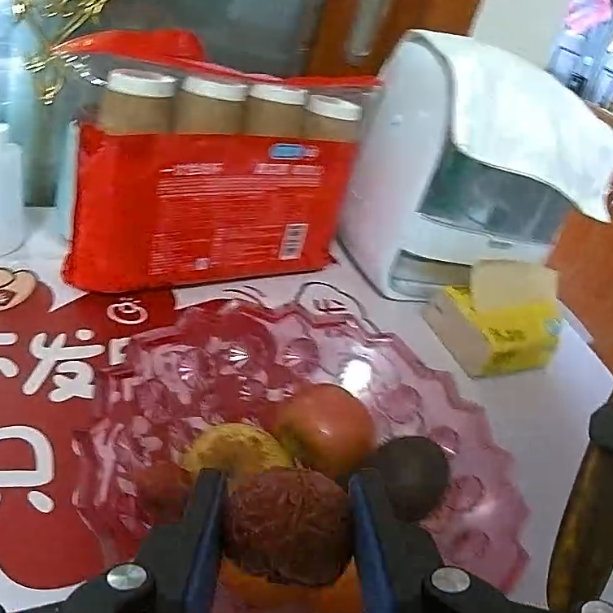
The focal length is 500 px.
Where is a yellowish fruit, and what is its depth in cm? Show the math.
Pixel: (233, 445)
Edge pixels: (184, 454), (283, 447)
Apparent span = √((283 − 184)² + (454 − 447)²) = 99 px
True span ≈ 5.7 cm
Depth = focal length × true span / apparent span = 500 × 5.7 / 99 = 28.8 cm
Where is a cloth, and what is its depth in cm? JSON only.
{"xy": [506, 106], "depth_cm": 40.0}
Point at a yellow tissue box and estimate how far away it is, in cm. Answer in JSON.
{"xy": [498, 328], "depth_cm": 47.9}
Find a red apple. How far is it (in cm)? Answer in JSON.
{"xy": [327, 428], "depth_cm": 31.4}
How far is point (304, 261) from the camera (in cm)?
53.2
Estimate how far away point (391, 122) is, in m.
0.476
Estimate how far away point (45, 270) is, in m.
0.442
